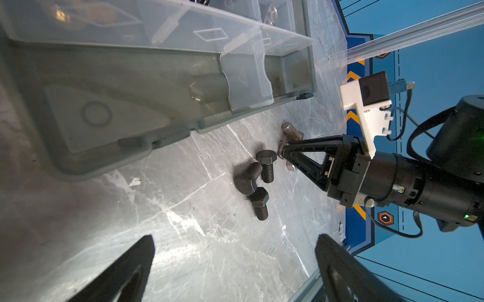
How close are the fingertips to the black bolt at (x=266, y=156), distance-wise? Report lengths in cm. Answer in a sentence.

The gap from the gripper tips to the black bolt at (x=266, y=156) is around 14.0 centimetres.

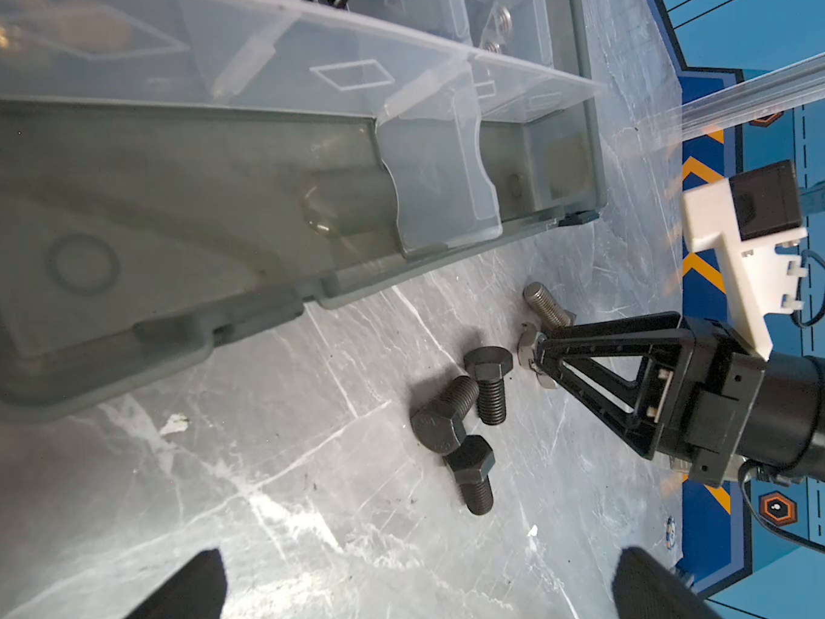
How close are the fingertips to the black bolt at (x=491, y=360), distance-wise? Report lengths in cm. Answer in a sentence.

The gap from the gripper tips to the black bolt at (x=491, y=360) is around 14.3 centimetres.

